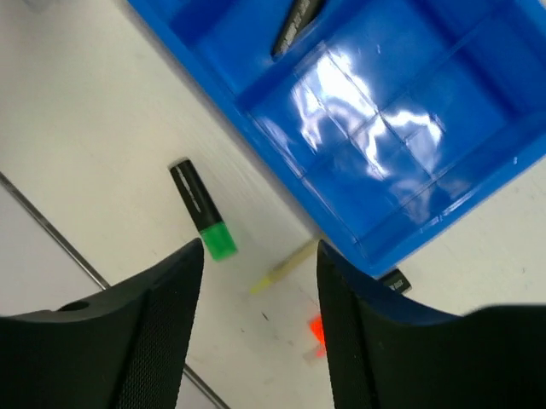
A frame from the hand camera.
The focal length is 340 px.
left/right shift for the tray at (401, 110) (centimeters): 12.1 right
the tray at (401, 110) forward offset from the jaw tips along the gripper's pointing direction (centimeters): 18.0
